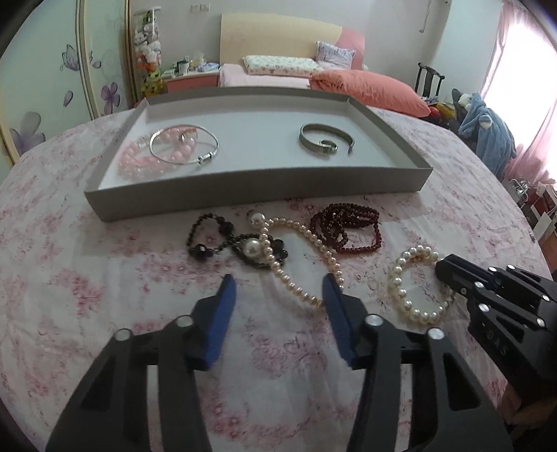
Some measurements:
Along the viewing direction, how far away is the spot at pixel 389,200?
Roughly 19.3 cm.
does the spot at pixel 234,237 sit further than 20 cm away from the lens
Nope.
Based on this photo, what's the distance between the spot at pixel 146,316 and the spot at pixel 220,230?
Roughly 7.5 cm.
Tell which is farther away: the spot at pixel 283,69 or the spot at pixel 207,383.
The spot at pixel 283,69.
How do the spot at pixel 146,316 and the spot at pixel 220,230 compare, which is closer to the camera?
The spot at pixel 146,316.
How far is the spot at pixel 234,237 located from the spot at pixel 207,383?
Roughly 9.3 cm.
